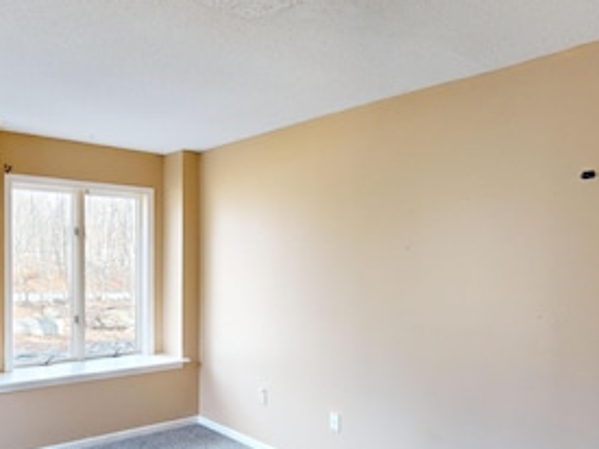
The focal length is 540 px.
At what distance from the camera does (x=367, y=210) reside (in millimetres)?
3431

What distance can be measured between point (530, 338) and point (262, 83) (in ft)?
6.08

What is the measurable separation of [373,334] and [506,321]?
81 cm

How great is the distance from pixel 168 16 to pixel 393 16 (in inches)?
34.7

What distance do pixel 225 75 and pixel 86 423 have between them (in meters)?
2.78

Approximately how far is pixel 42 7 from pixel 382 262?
223 cm

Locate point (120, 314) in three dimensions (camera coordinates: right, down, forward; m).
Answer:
(-1.58, 0.80, 4.53)

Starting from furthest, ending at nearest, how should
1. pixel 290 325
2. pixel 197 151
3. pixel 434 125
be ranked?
pixel 197 151, pixel 290 325, pixel 434 125

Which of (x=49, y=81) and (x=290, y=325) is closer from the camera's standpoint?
(x=49, y=81)

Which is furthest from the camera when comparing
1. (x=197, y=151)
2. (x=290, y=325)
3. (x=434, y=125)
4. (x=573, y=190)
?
(x=197, y=151)

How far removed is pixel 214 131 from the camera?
4.02 m

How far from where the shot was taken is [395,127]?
331 centimetres

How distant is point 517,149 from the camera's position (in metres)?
2.81

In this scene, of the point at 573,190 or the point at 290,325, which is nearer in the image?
the point at 573,190

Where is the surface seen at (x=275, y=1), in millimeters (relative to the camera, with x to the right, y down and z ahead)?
(-109, -823, 2090)

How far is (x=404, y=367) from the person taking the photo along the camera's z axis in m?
3.18

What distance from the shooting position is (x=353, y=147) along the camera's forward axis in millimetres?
3523

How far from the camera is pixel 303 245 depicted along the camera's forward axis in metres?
3.79

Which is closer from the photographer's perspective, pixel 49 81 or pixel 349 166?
pixel 49 81

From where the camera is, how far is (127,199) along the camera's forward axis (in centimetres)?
462

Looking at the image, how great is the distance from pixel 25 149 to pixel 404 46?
287 centimetres

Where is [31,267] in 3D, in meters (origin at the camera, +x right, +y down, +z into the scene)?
(-2.09, 0.33, 3.94)

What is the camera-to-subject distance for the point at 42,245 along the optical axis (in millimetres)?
4018
